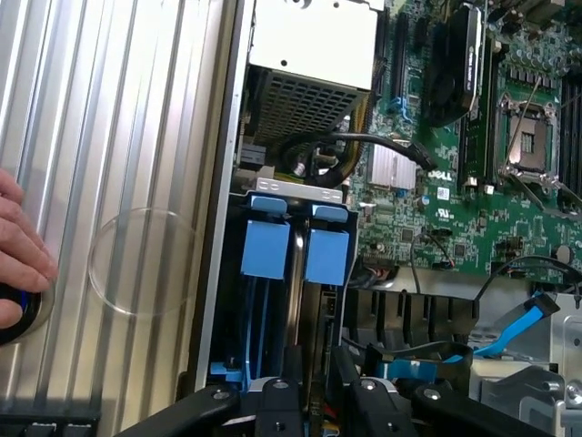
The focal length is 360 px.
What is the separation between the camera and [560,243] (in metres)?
0.382

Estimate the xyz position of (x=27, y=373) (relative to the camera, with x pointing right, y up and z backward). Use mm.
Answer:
(-213, -122, -286)

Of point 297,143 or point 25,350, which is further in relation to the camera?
point 25,350

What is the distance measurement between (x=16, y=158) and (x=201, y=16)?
20.8 centimetres

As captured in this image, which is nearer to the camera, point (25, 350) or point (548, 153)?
point (25, 350)

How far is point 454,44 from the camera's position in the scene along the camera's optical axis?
0.305m

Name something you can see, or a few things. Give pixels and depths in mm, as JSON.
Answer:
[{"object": "big grey power-supply box", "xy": [313, 45], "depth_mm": 175}]

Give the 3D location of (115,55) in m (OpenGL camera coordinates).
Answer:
(-0.158, 0.151, -0.320)

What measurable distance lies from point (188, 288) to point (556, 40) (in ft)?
1.562

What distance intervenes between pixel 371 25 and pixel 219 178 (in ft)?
0.372

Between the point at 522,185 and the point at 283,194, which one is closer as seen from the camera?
the point at 283,194

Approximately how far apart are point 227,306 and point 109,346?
0.541ft

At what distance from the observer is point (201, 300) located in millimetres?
152

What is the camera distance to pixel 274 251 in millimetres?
173

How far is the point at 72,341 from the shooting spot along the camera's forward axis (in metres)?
0.295

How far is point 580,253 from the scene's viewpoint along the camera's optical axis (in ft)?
1.269

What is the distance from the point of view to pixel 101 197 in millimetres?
309

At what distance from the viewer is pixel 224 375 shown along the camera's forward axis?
19.5cm
